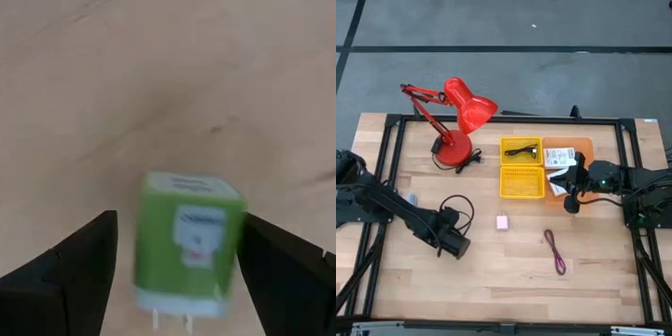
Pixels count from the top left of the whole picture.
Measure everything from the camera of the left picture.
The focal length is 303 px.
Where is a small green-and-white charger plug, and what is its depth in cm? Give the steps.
Pixel: (188, 243)
Endpoints: (136, 245), (235, 261)
Span in pixels = sqrt((235 - 136)^2 + (261 - 245)^2) = 100 px
Real span ≈ 2.8 cm
Distance = focal length * real span / span in pixels = 303 * 2.8 / 100 = 8.5 cm
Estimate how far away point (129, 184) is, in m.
0.109
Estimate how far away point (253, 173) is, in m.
0.110
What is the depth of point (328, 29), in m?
0.099
